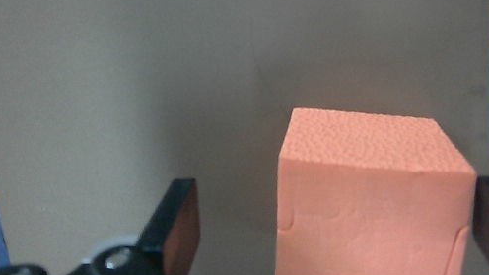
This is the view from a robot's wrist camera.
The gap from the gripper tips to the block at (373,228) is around 2.2 centimetres.
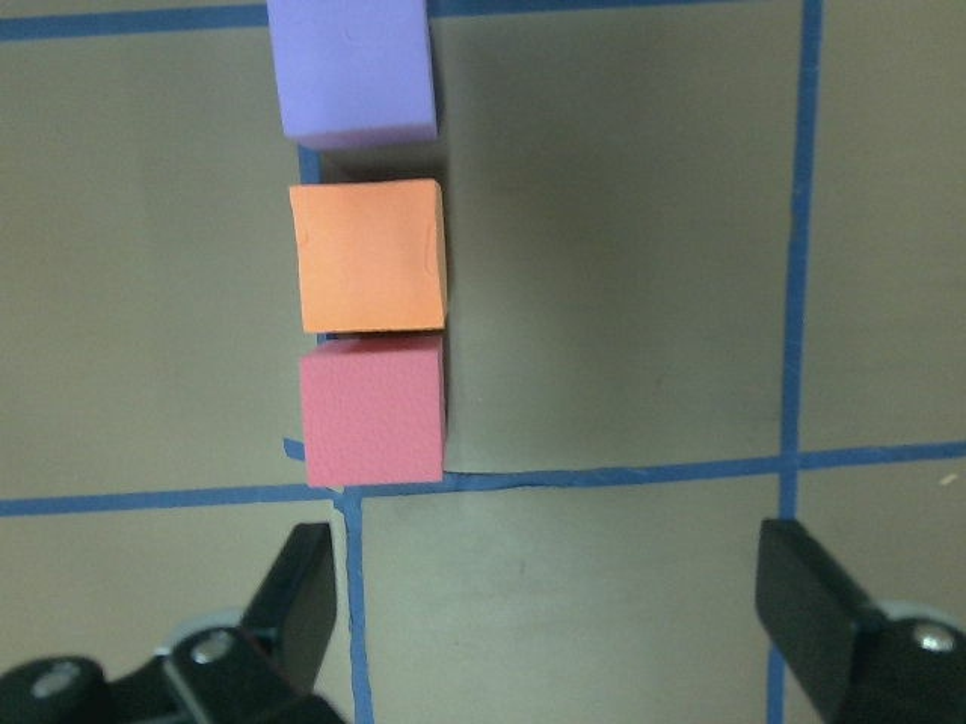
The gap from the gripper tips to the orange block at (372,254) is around 17.4 centimetres.
